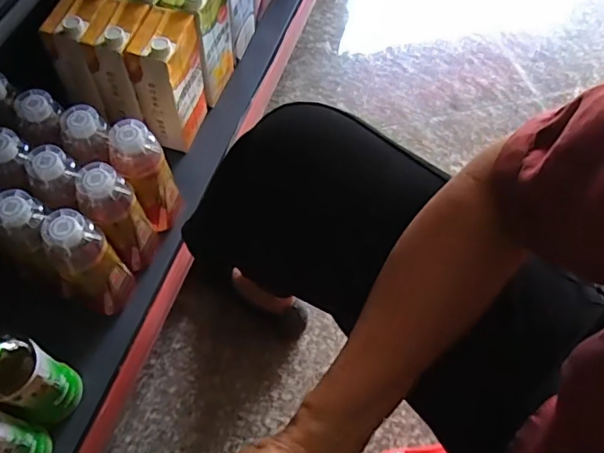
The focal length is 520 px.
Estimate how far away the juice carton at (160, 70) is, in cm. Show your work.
Edges: (157, 6), (176, 151)
Real size ~ 21.4 cm
Apparent size = sqrt((176 - 157)**2 + (151 - 6)**2) = 146 px
Depth = focal length * real size / apparent size = 520 * 21.4 / 146 = 76.2 cm
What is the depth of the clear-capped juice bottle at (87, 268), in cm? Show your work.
Edges: (49, 214), (120, 311)
Real size ~ 14.3 cm
Apparent size = sqrt((120 - 49)**2 + (311 - 214)**2) = 120 px
Depth = focal length * real size / apparent size = 520 * 14.3 / 120 = 62.0 cm
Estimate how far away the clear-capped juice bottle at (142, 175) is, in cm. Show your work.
Edges: (113, 124), (177, 217)
Real size ~ 14.9 cm
Apparent size = sqrt((177 - 113)**2 + (217 - 124)**2) = 113 px
Depth = focal length * real size / apparent size = 520 * 14.9 / 113 = 68.6 cm
